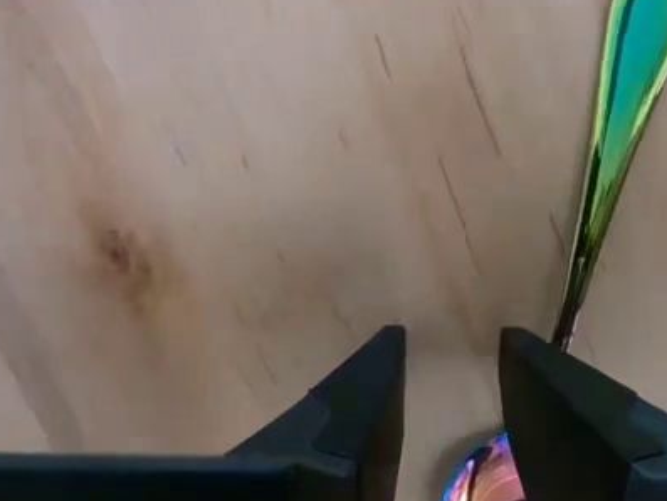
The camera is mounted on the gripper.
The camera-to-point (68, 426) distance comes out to 0.127 m.
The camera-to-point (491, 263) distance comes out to 0.117 m.
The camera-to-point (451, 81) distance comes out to 0.111 m.
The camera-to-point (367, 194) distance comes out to 0.115 m.
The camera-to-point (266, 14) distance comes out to 0.110 m.
